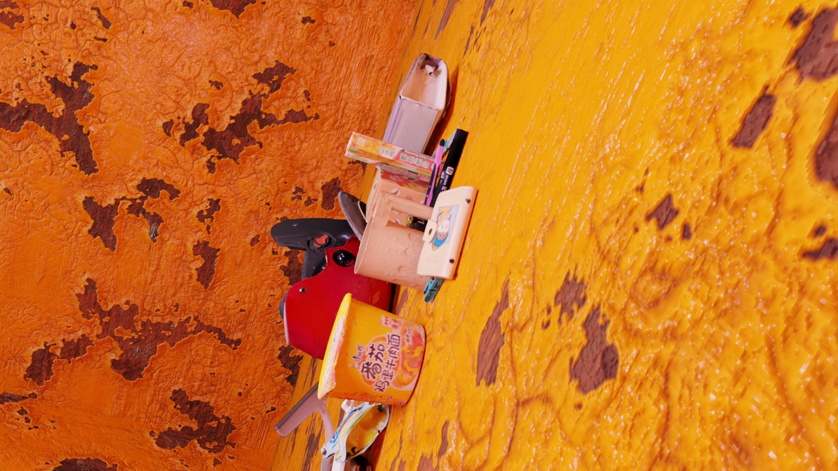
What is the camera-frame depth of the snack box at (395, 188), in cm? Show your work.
Edge pixels: (368, 196), (425, 196)
Real span parallel to the image plane ≈ 9.7 cm
Span in the image = 425 − 368 = 57 px
Focal length ≈ 600 px
Distance from the camera = focal length × real span ÷ span in the image = 600 × 9.7 ÷ 57 = 102.1 cm
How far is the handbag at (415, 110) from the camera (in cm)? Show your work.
Edge pixels: (439, 58), (405, 149)
Real span parallel to the image plane ≈ 18.3 cm
Span in the image = √((439 − 405)² + (149 − 58)²) = 97 px
Distance from the camera = focal length × real span ÷ span in the image = 600 × 18.3 ÷ 97 = 113.2 cm
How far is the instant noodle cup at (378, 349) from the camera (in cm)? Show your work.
Edge pixels: (349, 293), (321, 398)
Real span parallel to the image plane ≈ 14.0 cm
Span in the image = √((349 − 321)² + (398 − 293)²) = 109 px
Distance from the camera = focal length × real span ÷ span in the image = 600 × 14.0 ÷ 109 = 77.1 cm
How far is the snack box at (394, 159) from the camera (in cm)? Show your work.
Edge pixels: (347, 143), (431, 170)
Real span parallel to the image plane ≈ 14.8 cm
Span in the image = √((431 − 347)² + (170 − 143)²) = 88 px
Distance from the camera = focal length × real span ÷ span in the image = 600 × 14.8 ÷ 88 = 100.9 cm
